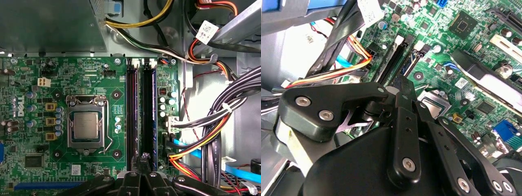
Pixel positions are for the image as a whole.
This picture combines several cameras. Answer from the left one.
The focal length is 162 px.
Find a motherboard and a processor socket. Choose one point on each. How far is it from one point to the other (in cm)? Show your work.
Motherboard: pixel (81, 73), depth ≈ 20.9 cm
Processor socket: pixel (86, 124), depth ≈ 20.1 cm
Gap across the image ≈ 6.5 cm
Depth gap = 20.9 - 20.1 = 0.8 cm
Total distance = sqrt(gap across the image^2 + depth gap^2) = sqrt(6.5^2 + 0.8^2) = 6.5 cm
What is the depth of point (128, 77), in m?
0.206
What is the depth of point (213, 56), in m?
0.178
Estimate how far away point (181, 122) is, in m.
0.176
